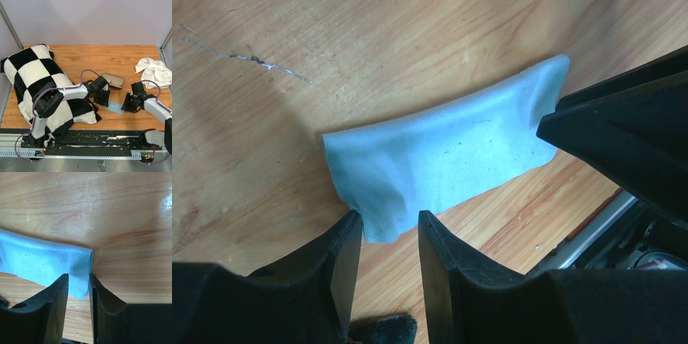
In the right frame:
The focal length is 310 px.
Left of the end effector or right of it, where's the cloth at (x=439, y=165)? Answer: right
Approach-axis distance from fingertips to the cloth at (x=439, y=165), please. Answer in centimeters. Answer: 2.5
